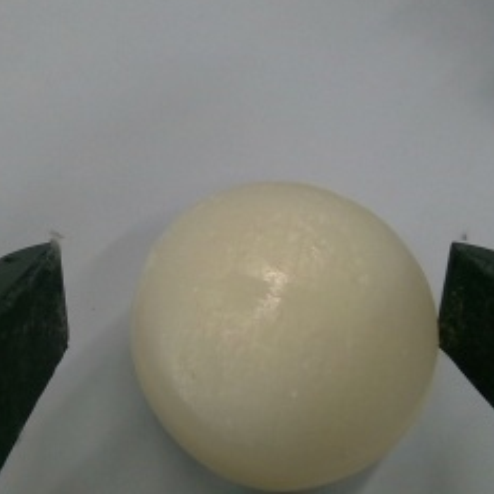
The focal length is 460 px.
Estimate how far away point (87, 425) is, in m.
0.114
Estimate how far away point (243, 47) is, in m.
0.181
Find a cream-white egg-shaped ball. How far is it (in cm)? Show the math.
Location: (283, 334)
Endpoints: (131, 337), (435, 337)
Span in the image = 435 − 131 = 304 px
Real span ≈ 6.0 cm
Distance from the camera = focal length × real span ÷ span in the image = 460 × 6.0 ÷ 304 = 9.1 cm
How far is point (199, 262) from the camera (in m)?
0.099
